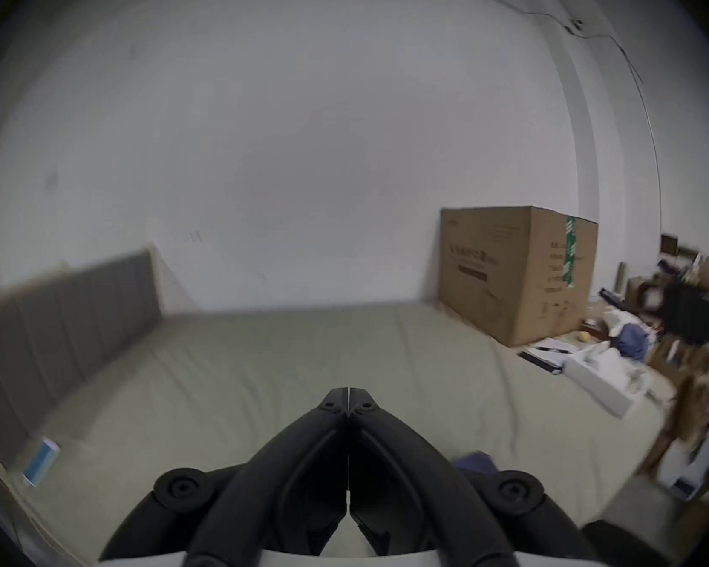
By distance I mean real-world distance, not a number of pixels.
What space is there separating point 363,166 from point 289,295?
72.3 cm

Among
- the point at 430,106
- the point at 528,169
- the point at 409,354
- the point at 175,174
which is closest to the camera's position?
the point at 409,354

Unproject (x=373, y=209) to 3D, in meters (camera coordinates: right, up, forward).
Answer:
(0.094, 0.360, 1.136)

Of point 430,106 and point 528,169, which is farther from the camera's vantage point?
point 528,169

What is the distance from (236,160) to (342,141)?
513mm

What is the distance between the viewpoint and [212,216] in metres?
1.004

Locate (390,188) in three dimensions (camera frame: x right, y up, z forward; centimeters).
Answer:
(17.6, 46.7, 112.4)

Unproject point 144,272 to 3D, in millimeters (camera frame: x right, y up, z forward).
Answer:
(-1003, 56, 868)

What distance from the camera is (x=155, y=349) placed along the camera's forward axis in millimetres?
677

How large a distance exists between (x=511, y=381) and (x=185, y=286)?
142.8 cm

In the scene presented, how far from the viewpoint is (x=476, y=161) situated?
1.155 metres

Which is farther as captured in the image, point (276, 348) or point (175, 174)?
point (175, 174)

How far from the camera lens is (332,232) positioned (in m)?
1.129

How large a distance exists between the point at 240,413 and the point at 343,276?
827mm

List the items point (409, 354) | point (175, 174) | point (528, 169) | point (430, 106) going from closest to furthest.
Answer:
point (409, 354) → point (175, 174) → point (430, 106) → point (528, 169)

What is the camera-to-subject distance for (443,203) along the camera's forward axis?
118.8cm

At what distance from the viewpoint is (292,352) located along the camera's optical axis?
741mm

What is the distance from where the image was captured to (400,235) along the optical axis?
119.2 cm

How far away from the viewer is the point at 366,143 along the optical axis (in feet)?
3.441

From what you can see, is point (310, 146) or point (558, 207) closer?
point (310, 146)

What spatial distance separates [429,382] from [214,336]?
2.525 ft

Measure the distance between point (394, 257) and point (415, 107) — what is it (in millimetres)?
821

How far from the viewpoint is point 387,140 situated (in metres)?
1.060
